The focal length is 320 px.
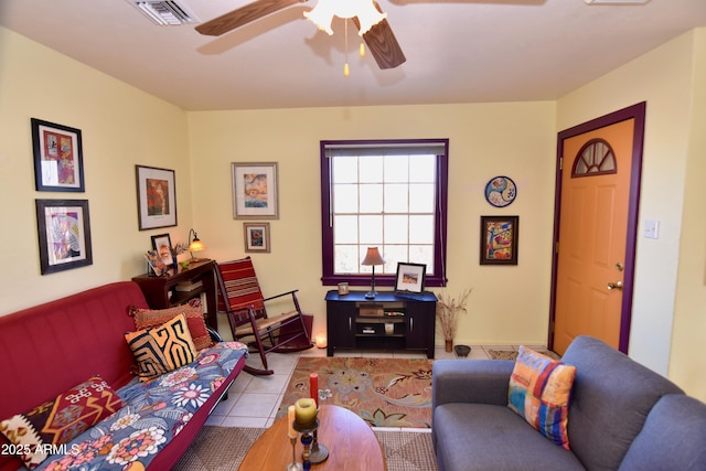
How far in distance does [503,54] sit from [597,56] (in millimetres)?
660

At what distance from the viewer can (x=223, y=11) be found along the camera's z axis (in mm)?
1657

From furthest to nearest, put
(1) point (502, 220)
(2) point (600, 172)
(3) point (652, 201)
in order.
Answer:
(1) point (502, 220)
(2) point (600, 172)
(3) point (652, 201)

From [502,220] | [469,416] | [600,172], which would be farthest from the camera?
[502,220]

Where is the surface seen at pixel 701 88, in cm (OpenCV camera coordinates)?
(200, -84, 185)

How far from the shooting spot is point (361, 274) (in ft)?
11.5

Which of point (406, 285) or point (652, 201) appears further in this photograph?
point (406, 285)

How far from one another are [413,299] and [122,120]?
2919mm

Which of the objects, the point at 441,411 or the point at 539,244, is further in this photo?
the point at 539,244

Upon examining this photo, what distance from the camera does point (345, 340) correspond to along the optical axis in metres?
3.22

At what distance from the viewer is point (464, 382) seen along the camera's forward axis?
1.82 m

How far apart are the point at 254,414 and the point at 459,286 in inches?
89.1

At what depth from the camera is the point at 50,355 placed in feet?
5.70

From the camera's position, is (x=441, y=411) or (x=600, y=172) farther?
(x=600, y=172)

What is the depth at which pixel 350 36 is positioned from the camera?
191 centimetres

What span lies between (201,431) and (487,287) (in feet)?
9.29

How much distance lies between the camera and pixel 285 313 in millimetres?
3387

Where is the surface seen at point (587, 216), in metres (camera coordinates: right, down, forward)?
(1.99, -0.16, 2.74)

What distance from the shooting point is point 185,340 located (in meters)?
2.25

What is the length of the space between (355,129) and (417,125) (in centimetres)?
63

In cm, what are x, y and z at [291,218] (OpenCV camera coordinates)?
(-66, -18, 347)

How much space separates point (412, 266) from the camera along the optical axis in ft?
11.0

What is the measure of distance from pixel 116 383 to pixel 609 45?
3.76 m
